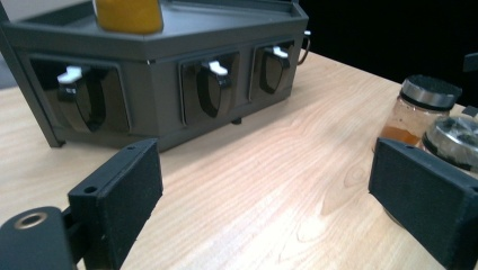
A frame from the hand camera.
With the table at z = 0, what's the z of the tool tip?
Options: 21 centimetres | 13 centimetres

13 centimetres

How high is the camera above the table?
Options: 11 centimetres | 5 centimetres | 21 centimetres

21 centimetres

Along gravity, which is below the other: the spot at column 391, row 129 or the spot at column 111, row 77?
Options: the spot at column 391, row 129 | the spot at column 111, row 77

the spot at column 391, row 129

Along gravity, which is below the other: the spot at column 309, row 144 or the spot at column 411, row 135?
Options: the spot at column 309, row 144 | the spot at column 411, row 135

the spot at column 309, row 144

